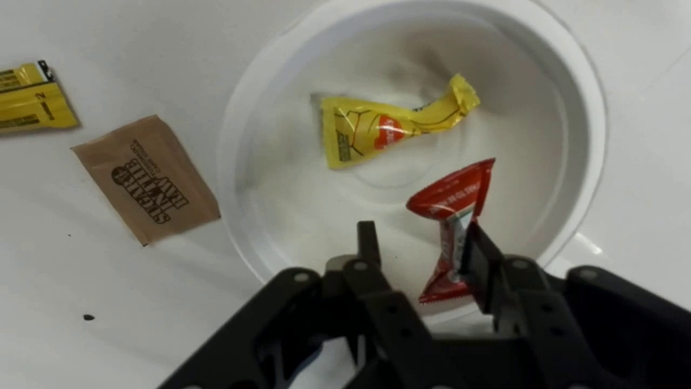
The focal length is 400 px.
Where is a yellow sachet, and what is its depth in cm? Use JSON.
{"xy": [372, 130], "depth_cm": 18.2}
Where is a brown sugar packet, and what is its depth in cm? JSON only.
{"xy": [151, 183], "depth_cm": 20.3}
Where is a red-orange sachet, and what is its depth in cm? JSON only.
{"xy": [451, 200], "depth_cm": 15.2}
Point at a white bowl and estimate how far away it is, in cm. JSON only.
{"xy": [591, 108], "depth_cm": 14.4}
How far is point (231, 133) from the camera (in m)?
0.14
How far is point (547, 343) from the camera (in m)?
0.08
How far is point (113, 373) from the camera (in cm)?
27.6
